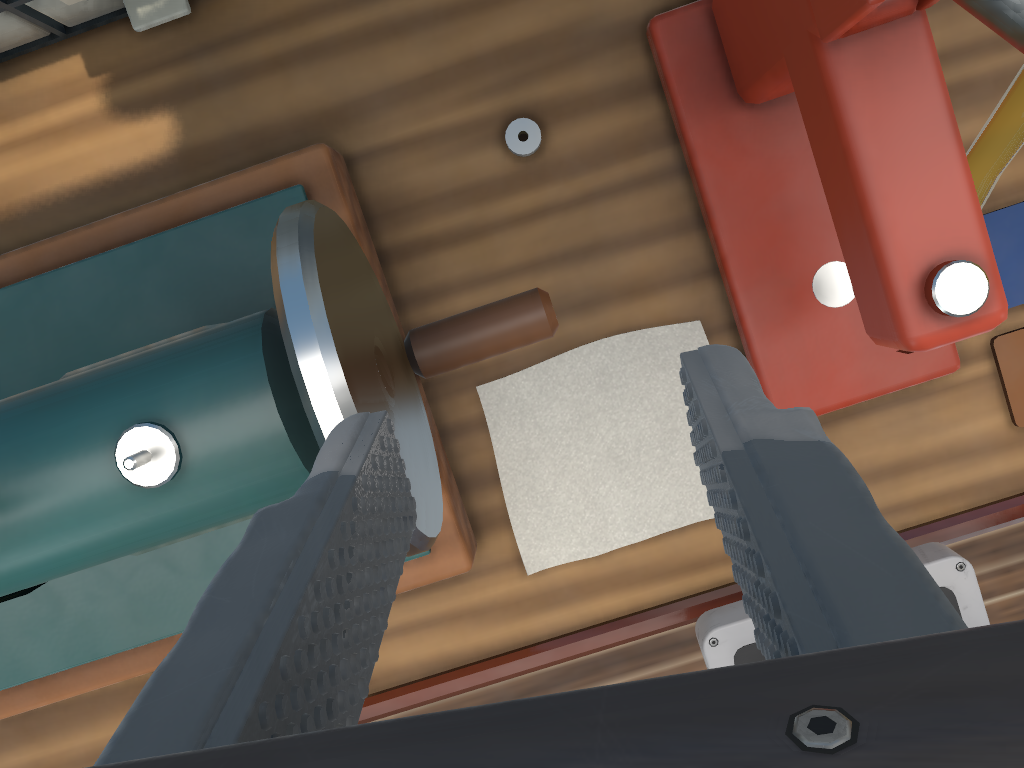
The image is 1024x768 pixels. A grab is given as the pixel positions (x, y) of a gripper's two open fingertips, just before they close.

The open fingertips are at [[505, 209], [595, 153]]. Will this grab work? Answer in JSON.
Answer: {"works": false, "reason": "misses"}

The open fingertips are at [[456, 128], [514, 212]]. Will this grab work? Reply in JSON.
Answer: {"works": false, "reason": "misses"}

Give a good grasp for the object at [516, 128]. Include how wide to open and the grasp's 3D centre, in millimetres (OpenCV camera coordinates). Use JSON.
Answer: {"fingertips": [[490, 144], [556, 133]], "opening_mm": 42, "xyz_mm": [7, -152, 593]}

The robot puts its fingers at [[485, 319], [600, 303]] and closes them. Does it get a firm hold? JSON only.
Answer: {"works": false, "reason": "finger_hits_object"}

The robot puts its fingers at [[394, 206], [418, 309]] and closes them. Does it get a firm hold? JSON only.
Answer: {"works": false, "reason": "misses"}

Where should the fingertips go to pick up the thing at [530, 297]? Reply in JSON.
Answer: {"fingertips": [[468, 283], [499, 375]]}

